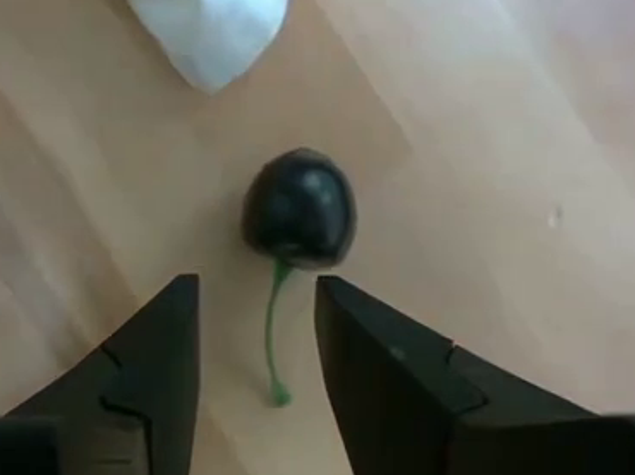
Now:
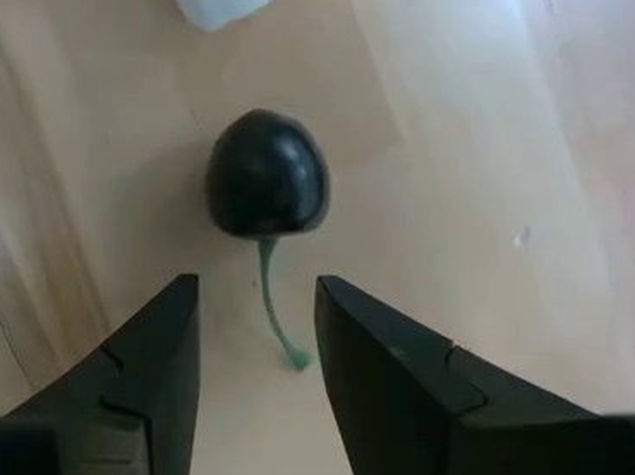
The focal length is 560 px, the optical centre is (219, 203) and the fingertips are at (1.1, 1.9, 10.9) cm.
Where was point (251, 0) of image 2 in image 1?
[243, 59]
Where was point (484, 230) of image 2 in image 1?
[516, 218]
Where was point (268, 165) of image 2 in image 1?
[293, 200]
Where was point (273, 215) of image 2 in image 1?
[299, 240]
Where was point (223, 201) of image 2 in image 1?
[255, 231]
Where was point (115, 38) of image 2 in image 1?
[134, 117]
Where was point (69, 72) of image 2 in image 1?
[100, 156]
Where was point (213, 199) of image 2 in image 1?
[247, 232]
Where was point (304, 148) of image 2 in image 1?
[330, 177]
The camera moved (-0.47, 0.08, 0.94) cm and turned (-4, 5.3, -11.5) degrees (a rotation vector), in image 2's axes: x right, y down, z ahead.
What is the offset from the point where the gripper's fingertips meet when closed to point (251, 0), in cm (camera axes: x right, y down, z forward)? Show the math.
Same point in image 1: (243, 59)
Lens distortion: small
Corrected for the turn = (243, 59) rotated by (4, -5.3, 11.5) degrees = (224, 20)
Shift in x = 224 - 251 = -27 px
Pixels from centre = 224 - 219 = 5 px
Depth = (focal length * move right - pixels from centre * move ahead) / shift = (560 * (-0.47) - 5 * 0.94) / (-27) = (-263.2 - 4.7) / (-27) = -267.9 / (-27) = 9.9 cm
Right of the camera = (x - centre x) * depth / focal length = (251 - 219) * 9.9 / 560 = 0.6 cm
Down from the camera = (y - centre y) * depth / focal length = (0 - 203) * 9.9 / 560 = -3.6 cm
From the fingertips = (right, down, depth) - fingertips = (0.6, -3.6, 9.9) - (1.1, 1.9, 10.9) = (-0.5, -5.5, -1.0) cm
Between the fingers? no
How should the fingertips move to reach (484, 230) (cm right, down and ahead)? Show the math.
Same point in image 1: (516, 218)
Lens distortion: small
Corrected for the turn = (516, 218) rotated by (4, -5.3, 11.5) degrees = (448, 231)
Shift in x = 448 - 484 = -36 px
Pixels from centre = 448 - 219 = 229 px
Depth = (focal length * move right - pixels from centre * move ahead) / shift = (560 * (-0.47) - 229 * 0.94) / (-36) = (-263.2 - 215.26) / (-36) = -478.46 / (-36) = 13.3 cm
Right of the camera = (x - centre x) * depth / focal length = (484 - 219) * 13.3 / 560 = 6.3 cm
Down from the camera = (y - centre y) * depth / focal length = (230 - 203) * 13.3 / 560 = 0.6 cm
From the fingertips = (right, down, depth) - fingertips = (6.3, 0.6, 13.3) - (1.1, 1.9, 10.9) = (5.2, -1.3, 2.4) cm
Between the fingers? no
